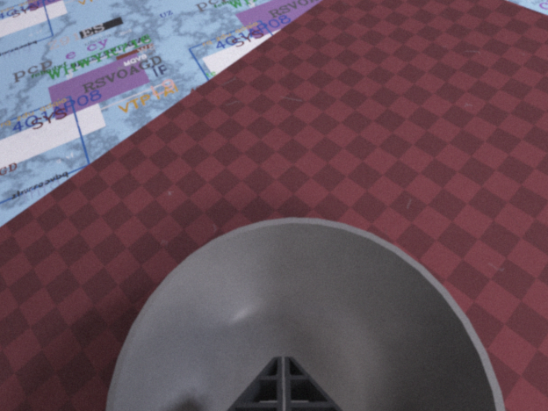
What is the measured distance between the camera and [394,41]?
27.7cm

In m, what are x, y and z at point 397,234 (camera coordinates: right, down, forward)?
(0.072, 0.017, 0.196)

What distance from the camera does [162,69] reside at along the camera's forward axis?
288 millimetres

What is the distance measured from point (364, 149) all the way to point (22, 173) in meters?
0.247

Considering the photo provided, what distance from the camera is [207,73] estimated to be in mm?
280

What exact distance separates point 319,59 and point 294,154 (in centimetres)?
9.9

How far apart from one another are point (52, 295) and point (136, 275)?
0.051 meters

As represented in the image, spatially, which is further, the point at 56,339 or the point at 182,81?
the point at 182,81

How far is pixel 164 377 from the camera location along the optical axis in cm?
14.9

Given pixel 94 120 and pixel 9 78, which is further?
pixel 9 78

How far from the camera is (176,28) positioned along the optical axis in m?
0.315

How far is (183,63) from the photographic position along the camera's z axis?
28.9cm

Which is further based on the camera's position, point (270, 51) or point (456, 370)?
point (270, 51)

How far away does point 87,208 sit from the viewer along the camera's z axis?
22.4 cm

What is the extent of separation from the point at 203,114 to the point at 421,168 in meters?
0.162

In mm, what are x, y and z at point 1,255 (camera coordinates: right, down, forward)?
(-174, 32, 213)

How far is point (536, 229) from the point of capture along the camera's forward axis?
19.0cm

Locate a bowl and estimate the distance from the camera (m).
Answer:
(307,314), 0.174 m
